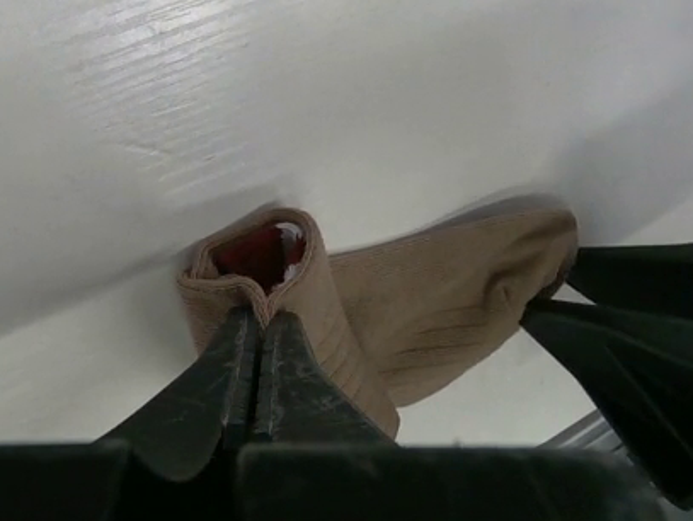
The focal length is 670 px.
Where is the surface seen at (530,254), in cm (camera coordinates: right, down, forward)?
(6.2, -0.2, 23.0)

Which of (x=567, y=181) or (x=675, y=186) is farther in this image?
(x=675, y=186)

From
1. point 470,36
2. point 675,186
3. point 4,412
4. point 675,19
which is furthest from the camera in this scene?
point 675,186

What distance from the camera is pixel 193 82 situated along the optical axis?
139 mm

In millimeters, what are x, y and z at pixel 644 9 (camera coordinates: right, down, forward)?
(92, -78, 211)

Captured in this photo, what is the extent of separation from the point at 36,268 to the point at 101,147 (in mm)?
31

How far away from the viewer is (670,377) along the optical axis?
0.208 metres

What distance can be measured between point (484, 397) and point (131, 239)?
18.0cm

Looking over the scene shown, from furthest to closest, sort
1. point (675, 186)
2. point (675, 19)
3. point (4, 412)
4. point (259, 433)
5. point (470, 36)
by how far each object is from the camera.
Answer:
point (675, 186)
point (675, 19)
point (470, 36)
point (4, 412)
point (259, 433)

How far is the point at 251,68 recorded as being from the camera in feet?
0.477

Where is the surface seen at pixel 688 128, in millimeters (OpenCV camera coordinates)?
(129, -50, 262)

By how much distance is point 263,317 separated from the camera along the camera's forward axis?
135 millimetres

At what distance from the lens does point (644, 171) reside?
259 millimetres

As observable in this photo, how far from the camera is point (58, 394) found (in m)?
0.161

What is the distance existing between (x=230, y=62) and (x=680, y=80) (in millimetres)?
175

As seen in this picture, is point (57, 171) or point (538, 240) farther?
point (538, 240)

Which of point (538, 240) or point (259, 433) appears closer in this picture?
point (259, 433)

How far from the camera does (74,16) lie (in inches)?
4.69

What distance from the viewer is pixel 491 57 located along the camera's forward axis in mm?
185

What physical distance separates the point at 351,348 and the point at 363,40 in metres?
0.083

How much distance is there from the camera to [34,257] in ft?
0.457

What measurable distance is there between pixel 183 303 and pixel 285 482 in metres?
0.141

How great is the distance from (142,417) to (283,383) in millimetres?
21
